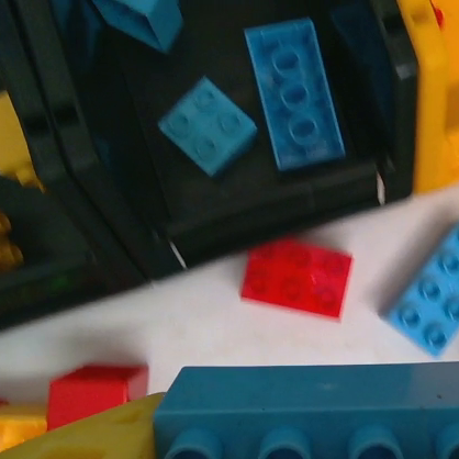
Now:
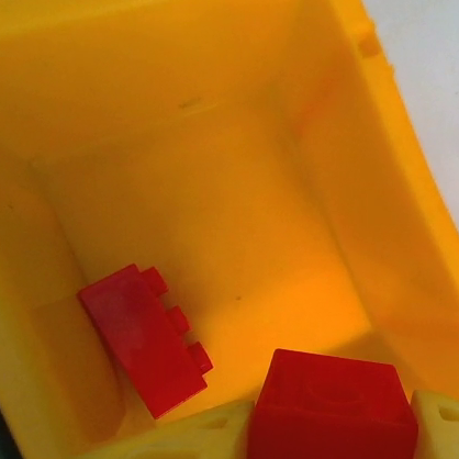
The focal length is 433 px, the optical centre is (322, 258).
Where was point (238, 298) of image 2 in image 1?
[448, 13]
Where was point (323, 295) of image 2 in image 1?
out of view
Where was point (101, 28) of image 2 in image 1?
out of view
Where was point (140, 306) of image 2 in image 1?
out of view
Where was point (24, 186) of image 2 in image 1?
out of view
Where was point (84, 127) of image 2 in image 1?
out of view
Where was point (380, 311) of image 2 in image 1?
out of view
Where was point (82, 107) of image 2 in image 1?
out of view
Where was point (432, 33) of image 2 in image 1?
out of view
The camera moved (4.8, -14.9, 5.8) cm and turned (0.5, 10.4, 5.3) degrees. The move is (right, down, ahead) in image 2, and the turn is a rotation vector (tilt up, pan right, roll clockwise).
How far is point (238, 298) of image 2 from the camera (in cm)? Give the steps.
In image 1: (448, 13)
Lens distortion: small
With the camera's turn undone = (448, 13) rotated by (-0.5, -10.4, -5.3) degrees = (344, 19)
Parallax in y = 19 - 298 = -279 px
Pixels from centre = 19 - 258 = -239 px
Depth = (focal length × move down - pixels from centre × move ahead) / parallax = (433 × (-14.9) - (-239) × 5.8) / (-279) = (-6451.7 - (-1386.2)) / (-279) = -5065.5 / (-279) = 18.2 cm
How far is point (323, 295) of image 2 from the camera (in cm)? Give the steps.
In image 1: out of view, so can't triangulate
Depth ≈ 18.8 cm
